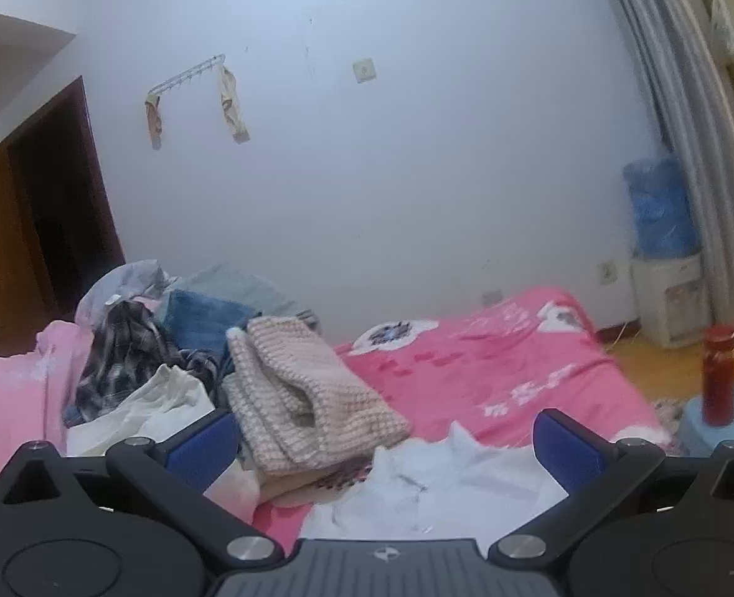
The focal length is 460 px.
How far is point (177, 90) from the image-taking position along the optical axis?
1.93 metres

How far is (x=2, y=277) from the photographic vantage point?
2136mm

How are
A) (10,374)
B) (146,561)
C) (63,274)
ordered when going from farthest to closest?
(63,274) > (10,374) > (146,561)

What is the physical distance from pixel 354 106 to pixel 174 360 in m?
1.47

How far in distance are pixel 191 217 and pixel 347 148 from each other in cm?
79.7

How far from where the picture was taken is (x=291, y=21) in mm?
1759

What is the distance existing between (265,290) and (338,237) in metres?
1.07

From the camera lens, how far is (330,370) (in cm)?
75.0

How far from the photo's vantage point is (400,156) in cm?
180.7

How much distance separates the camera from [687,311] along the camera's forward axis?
1492mm

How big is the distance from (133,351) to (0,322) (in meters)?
2.29

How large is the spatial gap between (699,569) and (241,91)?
2152 millimetres

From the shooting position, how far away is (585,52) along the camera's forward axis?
5.074 feet

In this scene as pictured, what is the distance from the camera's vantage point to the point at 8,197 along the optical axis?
2.21m

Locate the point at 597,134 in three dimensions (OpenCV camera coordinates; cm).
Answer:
(91.5, -66.0, 162.1)

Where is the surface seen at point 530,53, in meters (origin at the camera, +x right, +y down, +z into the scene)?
(0.643, -0.979, 1.601)

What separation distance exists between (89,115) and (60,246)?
0.80 meters

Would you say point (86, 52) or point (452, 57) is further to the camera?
point (86, 52)

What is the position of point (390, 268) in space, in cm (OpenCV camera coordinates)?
(9.4, -12.1, 191.0)

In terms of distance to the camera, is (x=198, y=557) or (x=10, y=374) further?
(x=10, y=374)

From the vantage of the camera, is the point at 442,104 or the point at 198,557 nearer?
the point at 198,557

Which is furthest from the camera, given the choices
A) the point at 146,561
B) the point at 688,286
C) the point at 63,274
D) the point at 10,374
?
the point at 63,274

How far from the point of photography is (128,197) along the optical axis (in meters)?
2.11
